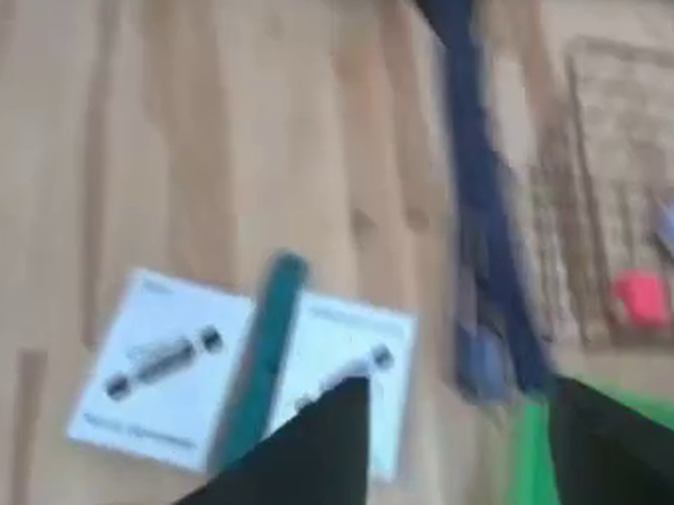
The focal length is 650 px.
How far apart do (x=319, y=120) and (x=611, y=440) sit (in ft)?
1.59

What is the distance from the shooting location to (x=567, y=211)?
542mm

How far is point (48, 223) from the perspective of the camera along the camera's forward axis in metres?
0.47

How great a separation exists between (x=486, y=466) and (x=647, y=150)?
0.34 meters

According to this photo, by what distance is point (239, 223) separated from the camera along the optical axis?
490 mm

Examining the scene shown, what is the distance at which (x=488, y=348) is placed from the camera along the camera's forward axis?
19.0 centimetres

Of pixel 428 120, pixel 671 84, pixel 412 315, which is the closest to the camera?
pixel 412 315

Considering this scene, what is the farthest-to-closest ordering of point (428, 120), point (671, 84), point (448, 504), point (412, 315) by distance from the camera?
point (671, 84) → point (428, 120) → point (412, 315) → point (448, 504)

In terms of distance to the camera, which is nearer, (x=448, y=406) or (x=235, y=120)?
(x=448, y=406)

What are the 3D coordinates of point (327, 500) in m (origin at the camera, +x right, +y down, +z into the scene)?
(-0.001, 0.028, 0.071)

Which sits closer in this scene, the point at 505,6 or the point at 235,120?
the point at 235,120

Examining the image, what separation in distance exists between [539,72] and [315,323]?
0.34 m

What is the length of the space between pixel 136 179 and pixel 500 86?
0.33 metres

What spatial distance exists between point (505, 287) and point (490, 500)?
28.7 centimetres

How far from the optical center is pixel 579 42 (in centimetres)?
63.1

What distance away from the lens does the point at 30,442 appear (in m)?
0.41

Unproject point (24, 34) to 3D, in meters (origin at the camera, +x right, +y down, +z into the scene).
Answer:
(-0.240, -0.168, 0.535)

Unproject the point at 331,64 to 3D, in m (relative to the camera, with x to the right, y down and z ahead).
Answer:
(-0.003, -0.161, 0.569)

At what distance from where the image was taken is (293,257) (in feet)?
1.54

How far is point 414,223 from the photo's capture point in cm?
51.4

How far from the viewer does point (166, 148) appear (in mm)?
509

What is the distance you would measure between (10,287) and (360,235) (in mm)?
242

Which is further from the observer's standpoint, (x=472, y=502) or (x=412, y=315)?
(x=412, y=315)
